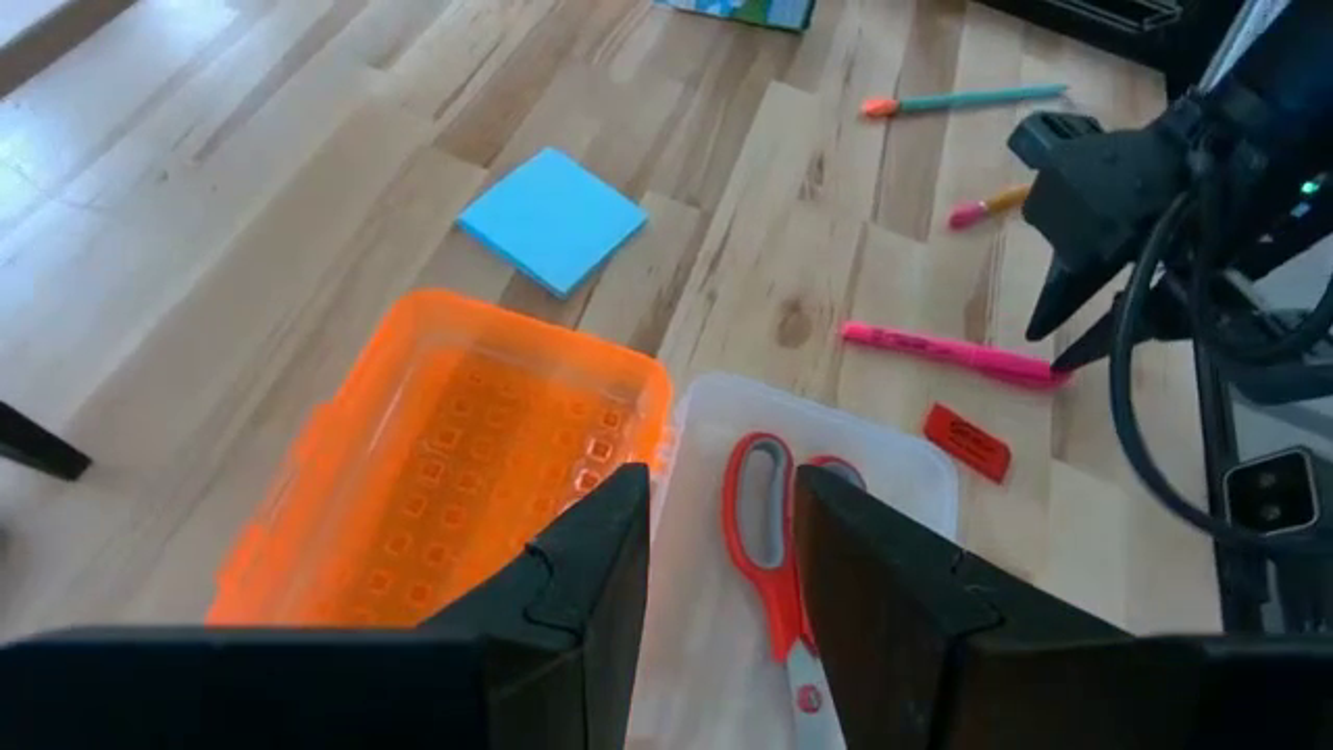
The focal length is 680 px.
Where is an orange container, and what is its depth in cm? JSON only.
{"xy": [492, 409], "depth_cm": 32.3}
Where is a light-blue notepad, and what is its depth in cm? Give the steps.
Pixel: (552, 217)
Opposite edges: (500, 181), (607, 257)
Size in pixels = √((607 - 500)² + (257 - 181)²) = 131 px
True size ≈ 7.8 cm
Distance = focal length · true size / size in pixels = 680 · 7.8 / 131 = 40.5 cm
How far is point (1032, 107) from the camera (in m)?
0.53
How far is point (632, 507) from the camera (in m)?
0.09
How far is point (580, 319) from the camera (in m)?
0.36
